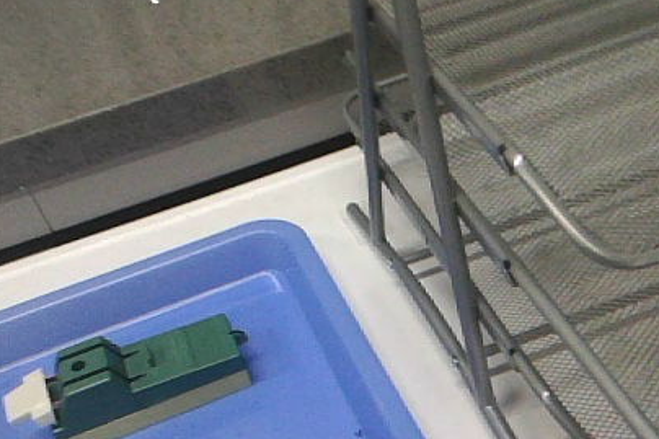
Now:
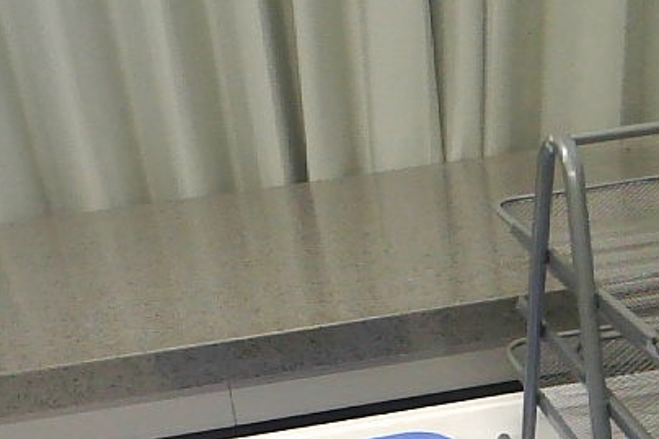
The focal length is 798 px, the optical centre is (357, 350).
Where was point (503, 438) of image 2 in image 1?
[351, 208]
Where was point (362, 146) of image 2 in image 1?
out of view
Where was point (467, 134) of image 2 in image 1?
out of view
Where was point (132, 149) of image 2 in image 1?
out of view
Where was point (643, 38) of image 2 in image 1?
out of view
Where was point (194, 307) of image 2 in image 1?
out of view
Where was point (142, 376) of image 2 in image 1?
out of view
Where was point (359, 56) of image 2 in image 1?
out of view
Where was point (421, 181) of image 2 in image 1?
out of view
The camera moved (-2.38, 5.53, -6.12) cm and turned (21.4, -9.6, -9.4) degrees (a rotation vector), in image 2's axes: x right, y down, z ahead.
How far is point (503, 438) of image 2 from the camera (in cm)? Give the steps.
Same point in image 1: (351, 208)
Lens distortion: small
Without the rotation = (351, 208) rotated by (-21.4, 9.6, 9.4) degrees = (486, 521)
Disparity in y = 521 - 438 = 83 px
Pixels from centre = 521 - 350 = 171 px
Depth = (focal length × move down - pixels from centre × move ahead) / disparity = (798 × 5.53 - 171 × (-6.12)) / 83 = (4412.94 - (-1046.52)) / 83 = 5459.46 / 83 = 65.8 cm
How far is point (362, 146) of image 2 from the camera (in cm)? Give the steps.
Same point in image 1: out of view, so can't triangulate
Depth by eye ≈ 125.6 cm
